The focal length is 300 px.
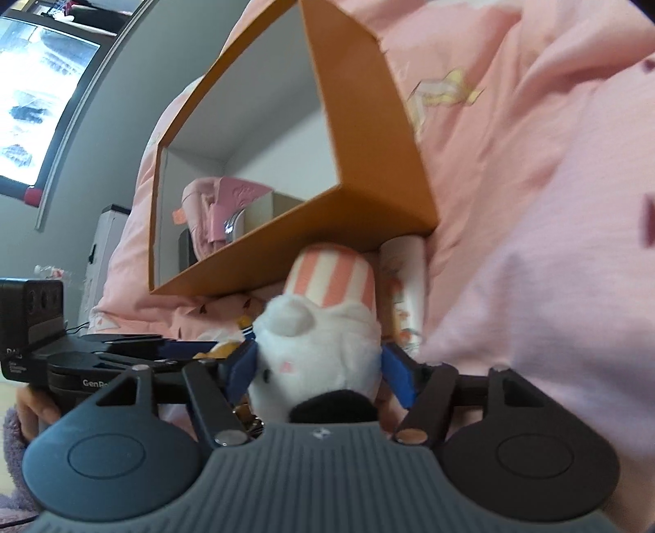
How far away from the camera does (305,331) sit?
0.427 ft

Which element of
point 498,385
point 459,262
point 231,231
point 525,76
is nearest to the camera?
point 498,385

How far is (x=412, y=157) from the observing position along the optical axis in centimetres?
20.5

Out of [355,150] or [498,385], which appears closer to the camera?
[498,385]

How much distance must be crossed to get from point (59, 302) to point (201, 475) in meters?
0.26

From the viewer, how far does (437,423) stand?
0.06 m

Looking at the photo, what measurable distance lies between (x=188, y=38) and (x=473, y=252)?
176.5 centimetres

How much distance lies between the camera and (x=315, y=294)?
5.75 inches

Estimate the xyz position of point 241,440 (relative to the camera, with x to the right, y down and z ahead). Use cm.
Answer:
(-1.6, 3.3, 5.5)

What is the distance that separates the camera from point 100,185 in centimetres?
112.0

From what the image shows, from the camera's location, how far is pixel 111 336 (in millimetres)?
238

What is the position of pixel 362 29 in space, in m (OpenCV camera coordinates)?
(0.039, -0.240, 0.226)

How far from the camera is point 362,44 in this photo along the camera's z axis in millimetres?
211

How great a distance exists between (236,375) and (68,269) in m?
1.55

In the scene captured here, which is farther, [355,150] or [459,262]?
[459,262]

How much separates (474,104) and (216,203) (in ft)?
0.85

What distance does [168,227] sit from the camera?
14.27 inches

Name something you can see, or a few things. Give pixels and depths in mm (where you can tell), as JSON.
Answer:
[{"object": "key ring", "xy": [315, 353]}, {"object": "pink tube", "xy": [405, 287], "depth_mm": 204}]
